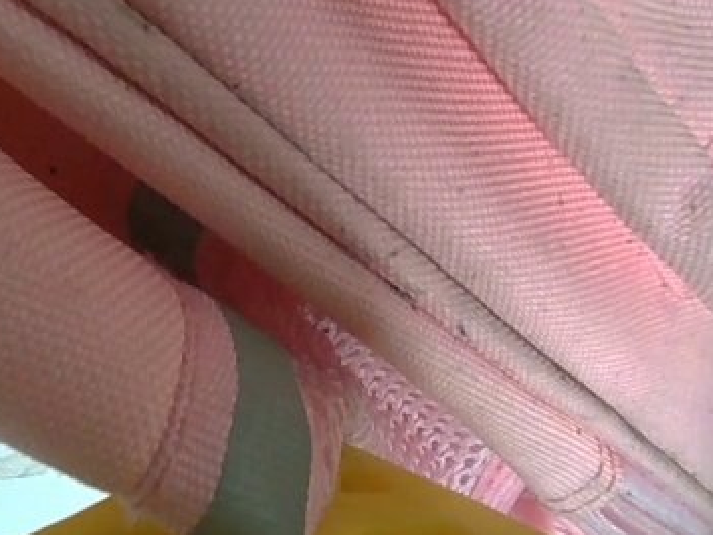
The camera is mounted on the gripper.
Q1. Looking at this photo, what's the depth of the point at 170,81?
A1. Around 2.5 in.

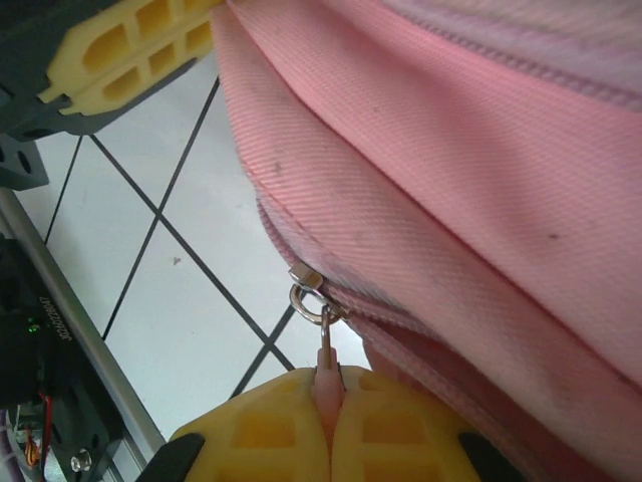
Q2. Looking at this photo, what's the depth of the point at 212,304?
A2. Around 7.7 in.

